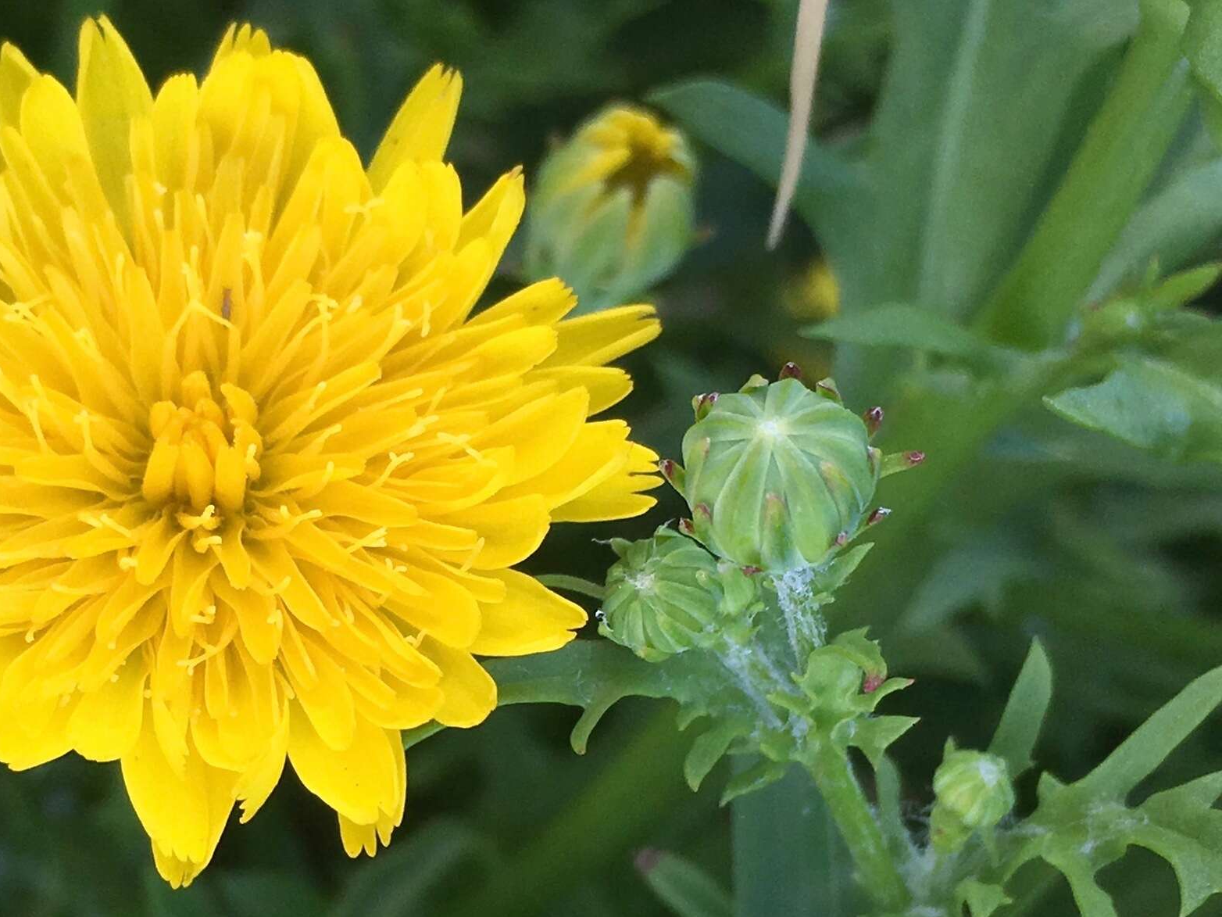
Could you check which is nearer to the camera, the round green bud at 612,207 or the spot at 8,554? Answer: spot at 8,554
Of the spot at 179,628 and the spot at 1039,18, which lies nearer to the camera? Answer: spot at 179,628
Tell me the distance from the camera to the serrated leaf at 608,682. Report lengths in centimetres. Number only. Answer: 10.2
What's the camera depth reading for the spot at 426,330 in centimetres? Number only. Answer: 10.3
